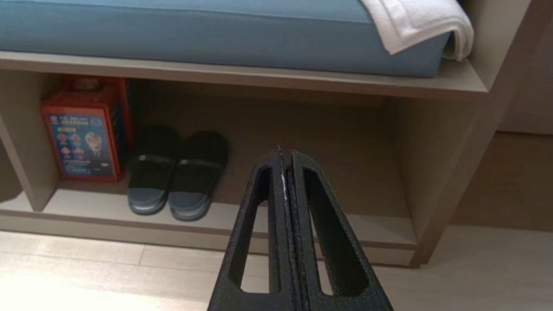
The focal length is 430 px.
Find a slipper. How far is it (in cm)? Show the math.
Pixel: (203, 158)
Edge pixels: (176, 169), (217, 182)
Span in pixels = sqrt((217 - 176)**2 + (182 - 169)**2) = 43 px
Real span ~ 9.5 cm
Distance = focal length * real span / span in pixels = 430 * 9.5 / 43 = 95.0 cm
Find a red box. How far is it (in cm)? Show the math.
Pixel: (83, 110)
Edge pixels: (49, 133), (125, 127)
Span in pixels = sqrt((125 - 49)**2 + (133 - 127)**2) = 76 px
Real span ~ 15.5 cm
Distance = focal length * real span / span in pixels = 430 * 15.5 / 76 = 87.7 cm
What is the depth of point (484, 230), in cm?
98.1
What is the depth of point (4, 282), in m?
0.860
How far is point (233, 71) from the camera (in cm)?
65.3
